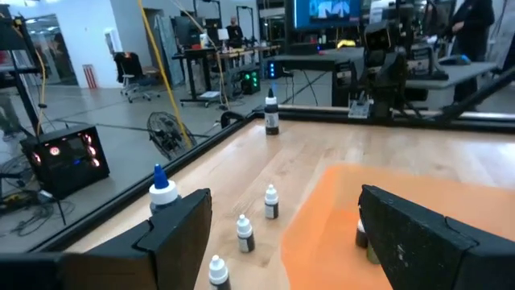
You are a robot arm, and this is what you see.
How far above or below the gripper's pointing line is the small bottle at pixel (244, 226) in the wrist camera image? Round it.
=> 13 cm down
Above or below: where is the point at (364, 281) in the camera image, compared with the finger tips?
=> below
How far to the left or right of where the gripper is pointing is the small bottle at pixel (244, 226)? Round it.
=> 3 cm to the left
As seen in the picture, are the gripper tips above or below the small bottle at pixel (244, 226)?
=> above
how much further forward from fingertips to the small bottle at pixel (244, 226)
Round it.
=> ~15 cm
